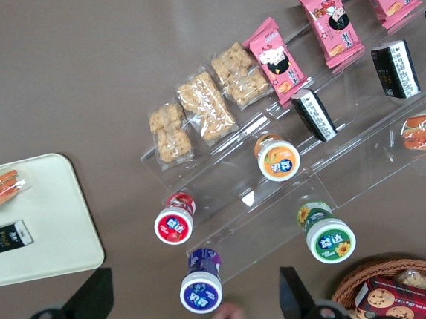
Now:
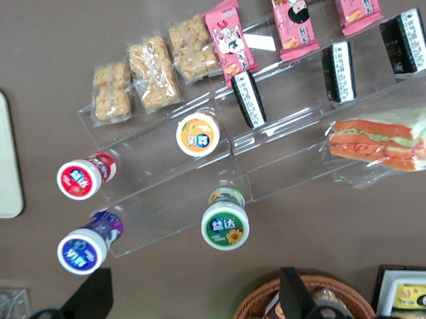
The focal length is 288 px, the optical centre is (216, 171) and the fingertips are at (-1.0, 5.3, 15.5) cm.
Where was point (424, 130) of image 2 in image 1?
out of view
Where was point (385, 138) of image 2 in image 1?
out of view
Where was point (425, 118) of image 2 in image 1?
out of view
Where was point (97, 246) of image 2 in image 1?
[215, 285]
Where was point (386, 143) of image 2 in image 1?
out of view
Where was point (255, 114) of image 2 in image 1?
[326, 128]
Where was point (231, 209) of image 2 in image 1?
[336, 225]
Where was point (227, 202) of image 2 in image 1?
[329, 219]
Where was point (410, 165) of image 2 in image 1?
out of view
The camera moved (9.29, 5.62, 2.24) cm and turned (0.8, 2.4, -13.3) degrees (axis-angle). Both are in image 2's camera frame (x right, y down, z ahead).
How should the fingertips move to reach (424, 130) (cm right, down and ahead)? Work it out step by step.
In image 1: out of view, so can't triangulate
Estimated depth ≈ 27.2 cm
Right of the camera ≈ 20.0 cm
Down from the camera ≈ -4.0 cm
Offset = (right, down, depth) − fingertips = (20.0, -4.0, 27.2) − (-1.0, 5.3, 15.5) = (21.0, -9.3, 11.7) cm
Between the fingers? no
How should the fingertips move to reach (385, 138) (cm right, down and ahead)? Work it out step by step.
In image 1: out of view, so can't triangulate
Estimated depth ≈ 29.6 cm
Right of the camera ≈ 17.6 cm
Down from the camera ≈ -3.5 cm
Offset = (right, down, depth) − fingertips = (17.6, -3.5, 29.6) − (-1.0, 5.3, 15.5) = (18.6, -8.8, 14.1) cm
Between the fingers? no
